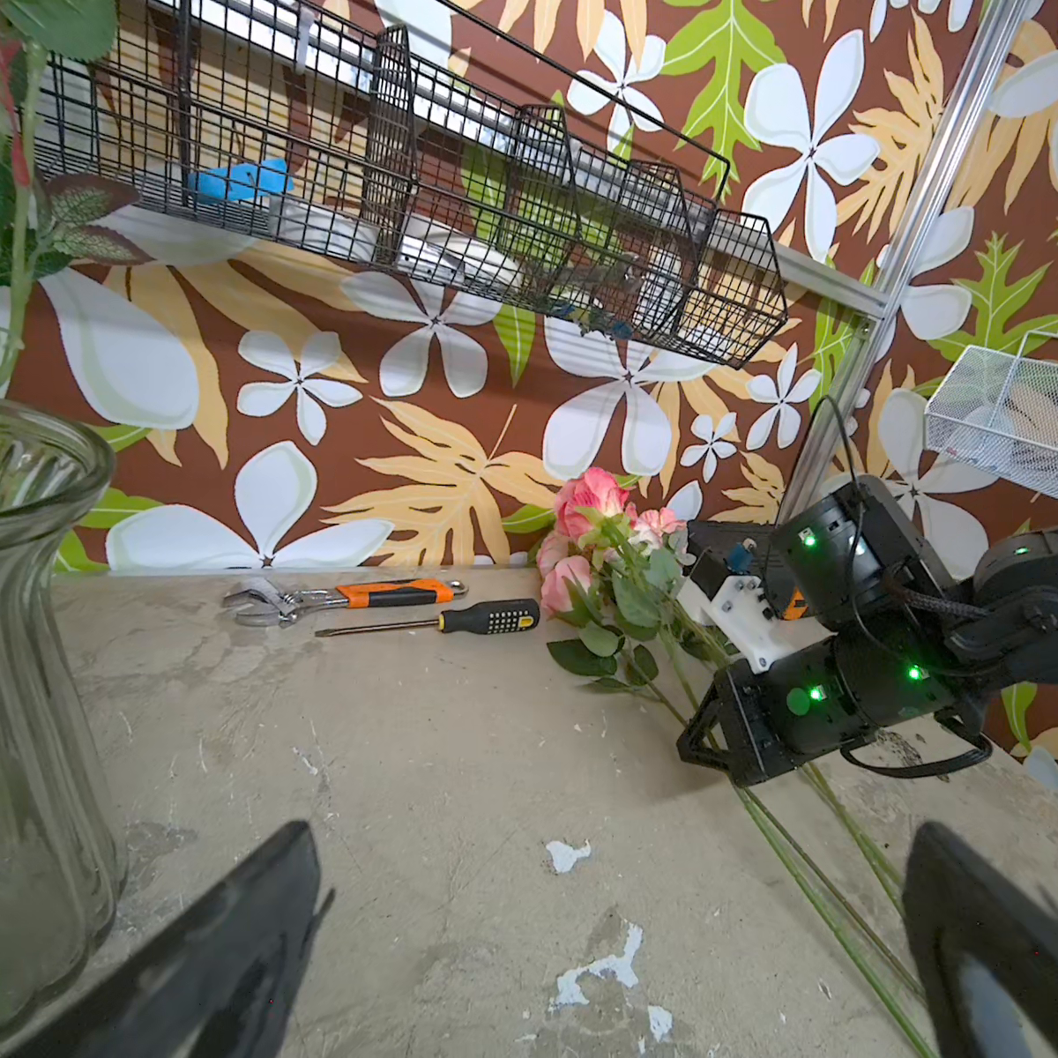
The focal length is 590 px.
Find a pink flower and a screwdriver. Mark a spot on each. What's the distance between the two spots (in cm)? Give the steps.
Pink flower: at (573, 570), depth ≈ 56.7 cm
Screwdriver: at (508, 614), depth ≈ 54.5 cm
Gap in the image plane ≈ 6.9 cm
Depth gap = 56.7 − 54.5 = 2.2 cm
Straight-line distance = √(gap in the image plane² + depth gap²) = √(6.9² + 2.2²) = 7.2 cm
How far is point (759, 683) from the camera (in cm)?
38.3
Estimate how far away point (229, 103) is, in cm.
40.7
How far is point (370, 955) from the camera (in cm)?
29.3
